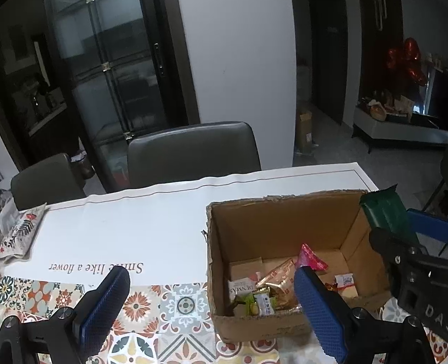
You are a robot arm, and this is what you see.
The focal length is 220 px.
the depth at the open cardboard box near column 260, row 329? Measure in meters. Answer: 0.188 meters.
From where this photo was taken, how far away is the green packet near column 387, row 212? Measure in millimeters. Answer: 136 millimeters.
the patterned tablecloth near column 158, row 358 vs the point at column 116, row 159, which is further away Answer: The point at column 116, row 159.
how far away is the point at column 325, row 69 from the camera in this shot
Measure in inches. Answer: 97.9 inches.
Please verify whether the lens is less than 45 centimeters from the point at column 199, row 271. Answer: Yes.
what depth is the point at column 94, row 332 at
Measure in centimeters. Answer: 5.9 centimeters.
